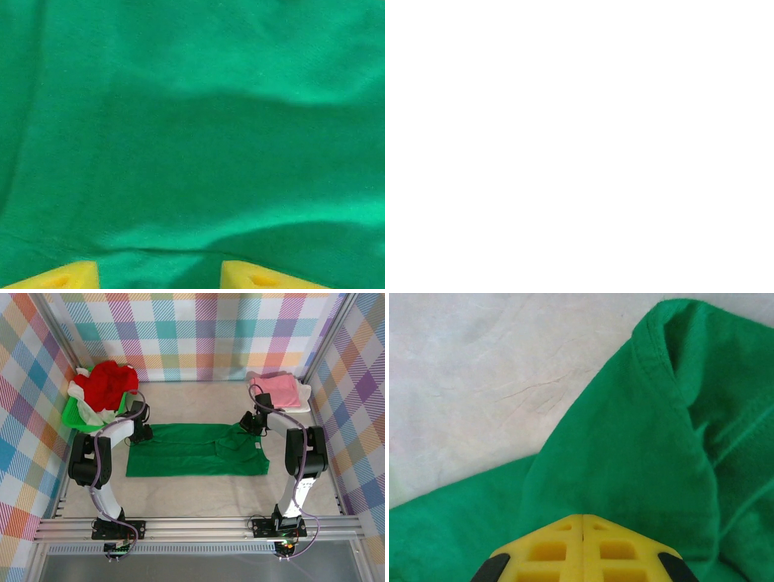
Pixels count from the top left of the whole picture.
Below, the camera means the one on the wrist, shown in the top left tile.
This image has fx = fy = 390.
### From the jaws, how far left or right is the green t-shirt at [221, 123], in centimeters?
To line the gripper up with the green t-shirt at [221, 123], it needs to move 1.8 centimeters to the right.

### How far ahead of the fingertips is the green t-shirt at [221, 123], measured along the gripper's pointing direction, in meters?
Ignoring sideways offset, the green t-shirt at [221, 123] is ahead of the fingertips along the approach axis by 0.032 meters.

